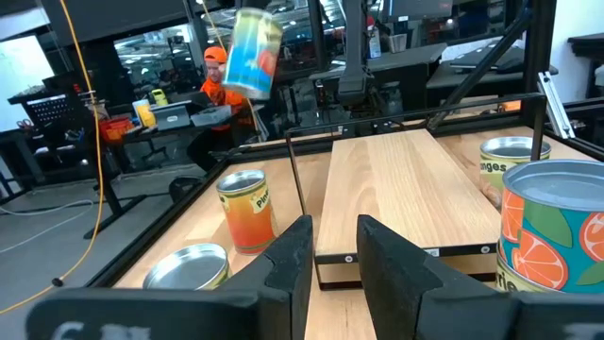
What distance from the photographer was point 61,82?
2.184m

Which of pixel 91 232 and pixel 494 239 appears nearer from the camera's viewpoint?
pixel 494 239

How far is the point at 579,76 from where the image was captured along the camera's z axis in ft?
9.781

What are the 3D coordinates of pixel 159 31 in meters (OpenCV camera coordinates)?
(-1.495, -1.453, 3.109)

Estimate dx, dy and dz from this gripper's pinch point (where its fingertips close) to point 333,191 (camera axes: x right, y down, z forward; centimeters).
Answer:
(3.2, 0.7, 33.9)

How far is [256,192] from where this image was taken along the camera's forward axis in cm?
39.2

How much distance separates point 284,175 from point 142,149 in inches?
142.53

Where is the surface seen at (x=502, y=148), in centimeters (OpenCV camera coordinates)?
(23.5, -2.9, 36.0)

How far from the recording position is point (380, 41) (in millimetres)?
1416

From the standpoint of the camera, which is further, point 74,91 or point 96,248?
point 96,248

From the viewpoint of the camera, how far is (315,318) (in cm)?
30.0

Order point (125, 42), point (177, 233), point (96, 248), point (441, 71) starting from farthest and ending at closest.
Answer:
1. point (125, 42)
2. point (96, 248)
3. point (441, 71)
4. point (177, 233)

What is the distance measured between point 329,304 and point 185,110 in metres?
1.836

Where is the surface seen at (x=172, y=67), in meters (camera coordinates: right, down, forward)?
(-1.410, -1.125, 3.233)

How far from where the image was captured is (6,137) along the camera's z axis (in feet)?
10.839

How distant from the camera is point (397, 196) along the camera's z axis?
1.311 ft

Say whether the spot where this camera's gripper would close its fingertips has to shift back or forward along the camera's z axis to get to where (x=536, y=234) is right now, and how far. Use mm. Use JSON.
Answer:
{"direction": "forward", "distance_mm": 55}

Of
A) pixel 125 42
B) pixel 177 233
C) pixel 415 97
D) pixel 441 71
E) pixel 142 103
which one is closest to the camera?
pixel 177 233

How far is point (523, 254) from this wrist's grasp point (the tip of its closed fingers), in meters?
0.135

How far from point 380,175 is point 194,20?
319.9 centimetres

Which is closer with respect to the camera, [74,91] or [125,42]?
[74,91]

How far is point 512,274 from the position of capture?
0.598 ft

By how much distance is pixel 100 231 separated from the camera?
272.1 centimetres

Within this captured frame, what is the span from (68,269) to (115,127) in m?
1.176

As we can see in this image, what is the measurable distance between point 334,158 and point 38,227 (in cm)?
383.4

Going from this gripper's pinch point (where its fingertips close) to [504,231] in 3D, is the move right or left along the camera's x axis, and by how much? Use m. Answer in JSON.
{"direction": "right", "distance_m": 0.111}

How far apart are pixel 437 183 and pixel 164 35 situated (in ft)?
11.390
